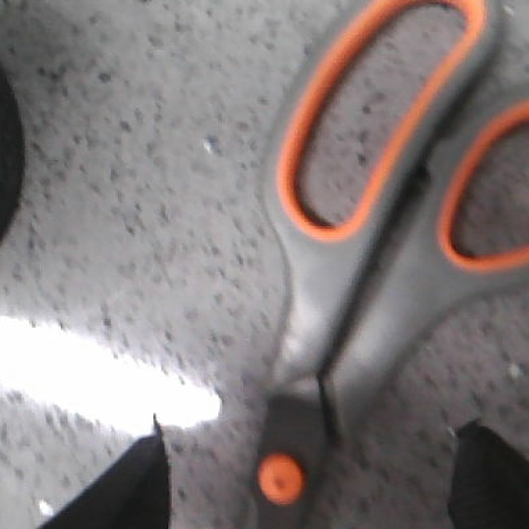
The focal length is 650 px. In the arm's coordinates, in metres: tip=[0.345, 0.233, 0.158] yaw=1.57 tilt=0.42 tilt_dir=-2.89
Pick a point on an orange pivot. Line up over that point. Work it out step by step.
Orange pivot: pixel (281, 476)
Where the gripper would land: (335, 448)
Gap right in the image ≈ -0.012 m
Gap up in the image ≈ -0.006 m
Image right, in the arm's axes = (cos(yaw), sin(yaw)) = (cos(1.57), sin(1.57)) = (0.001, 1.000)
Image up, in the arm's axes = (-sin(yaw), cos(yaw)) = (-1.000, 0.001)
Move = gap right · image right + gap up · image up = -0.012 · (0.001, 1.000) + (-0.006) · (-1.000, 0.001) = (0.006, -0.012) m
Target = tip + move = (0.345, 0.233) + (0.006, -0.012) = (0.351, 0.221) m
Length of the move = √(0.006² + (-0.012)²) = 0.013 m
Lined up before moving (within 0.02 m)? 0.013 < 0.02, so yes
